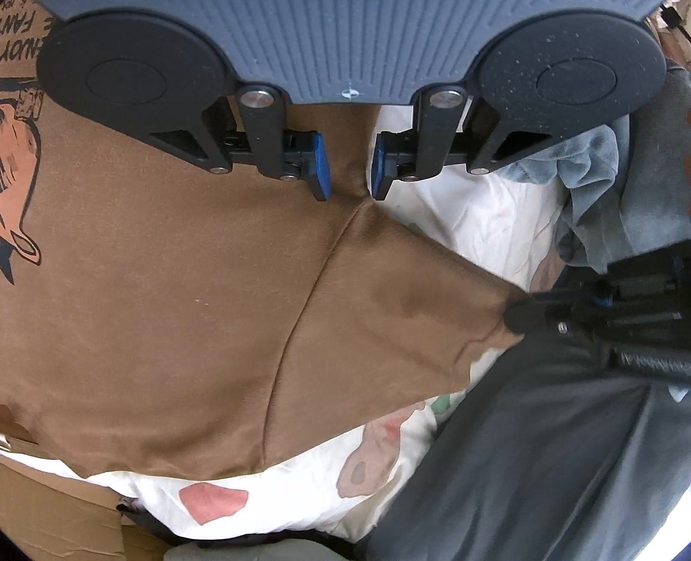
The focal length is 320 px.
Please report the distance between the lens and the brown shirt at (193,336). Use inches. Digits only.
6.7
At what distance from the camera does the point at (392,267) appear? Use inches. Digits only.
7.3
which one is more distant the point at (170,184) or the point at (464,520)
point at (464,520)
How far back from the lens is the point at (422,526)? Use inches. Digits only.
11.3
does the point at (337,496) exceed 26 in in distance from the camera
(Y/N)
N
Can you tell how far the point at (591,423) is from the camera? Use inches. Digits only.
10.4
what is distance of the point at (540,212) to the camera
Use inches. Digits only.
10.4
